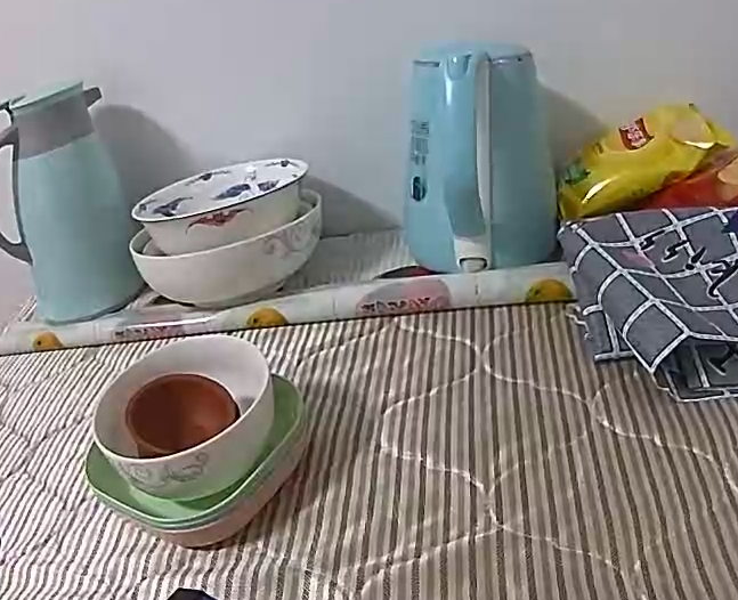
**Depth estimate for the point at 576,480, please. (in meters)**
About 0.406 m.

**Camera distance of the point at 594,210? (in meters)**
0.633 m from the camera.

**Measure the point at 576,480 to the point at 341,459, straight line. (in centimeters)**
I get 15.6 cm.

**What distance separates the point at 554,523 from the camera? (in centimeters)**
About 37.8 cm from the camera.

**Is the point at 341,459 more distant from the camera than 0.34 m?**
Yes

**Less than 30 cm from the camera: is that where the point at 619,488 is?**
No

